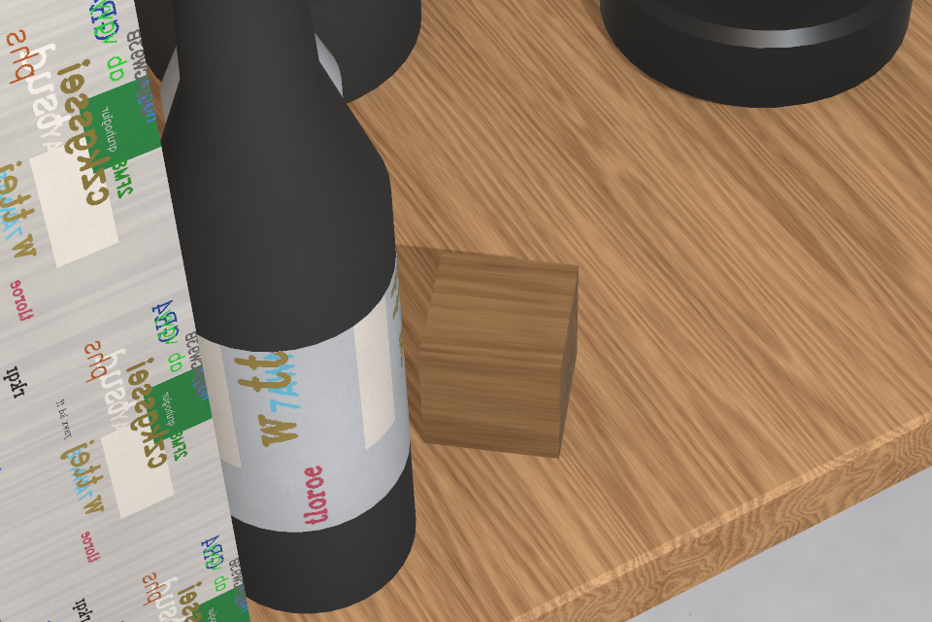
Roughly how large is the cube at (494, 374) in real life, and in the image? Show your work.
Physical size: about 5.7 cm
Edge pixels: (486, 449), (508, 259)
Size in the image = sqrt((508 - 486)^2 + (449 - 259)^2) = 191 px
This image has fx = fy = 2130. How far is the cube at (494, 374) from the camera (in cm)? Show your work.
Distance = focal length * physical size / size in the image = 2130 * 5.7 / 191 = 63.6 cm
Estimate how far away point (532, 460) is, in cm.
63.2
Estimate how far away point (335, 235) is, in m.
0.49
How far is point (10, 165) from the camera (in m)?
0.39
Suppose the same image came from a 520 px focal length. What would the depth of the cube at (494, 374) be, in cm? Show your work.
Distance = focal length * physical size / size in the image = 520 * 5.7 / 191 = 15.5 cm
